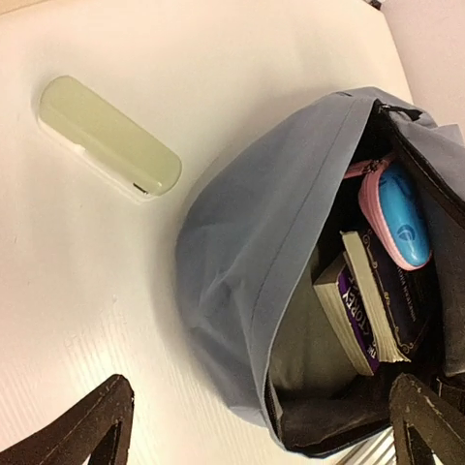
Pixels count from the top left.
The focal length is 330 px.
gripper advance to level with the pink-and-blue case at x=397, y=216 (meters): 0.176
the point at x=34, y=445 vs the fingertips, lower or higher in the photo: lower
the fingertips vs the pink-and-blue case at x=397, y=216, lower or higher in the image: lower
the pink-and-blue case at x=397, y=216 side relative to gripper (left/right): right
